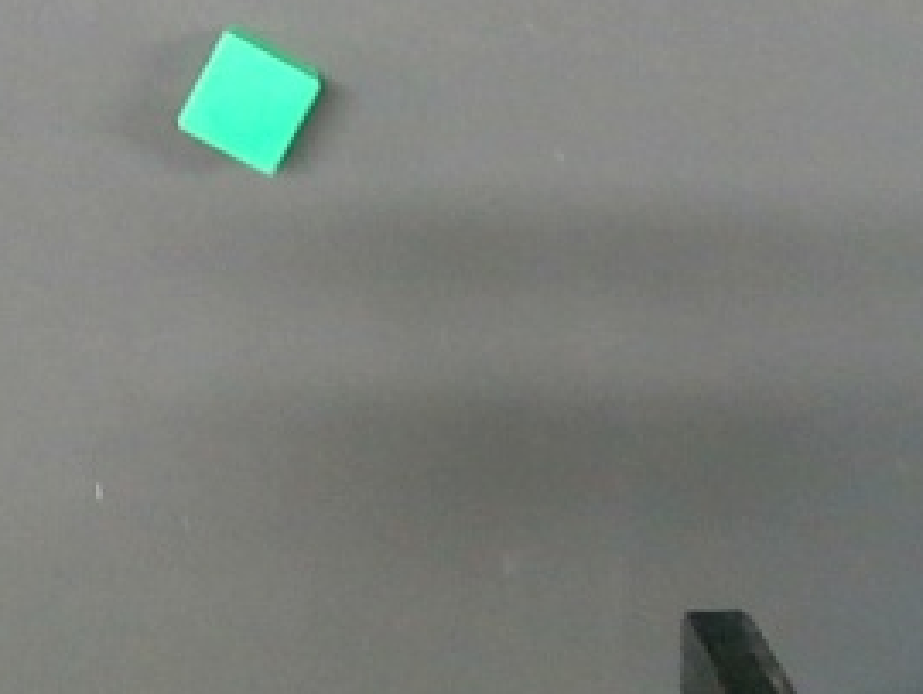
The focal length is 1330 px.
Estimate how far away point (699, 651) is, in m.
0.142
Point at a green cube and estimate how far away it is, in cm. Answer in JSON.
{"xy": [254, 94], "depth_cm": 43.7}
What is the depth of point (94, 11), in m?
0.457
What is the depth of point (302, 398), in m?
0.482
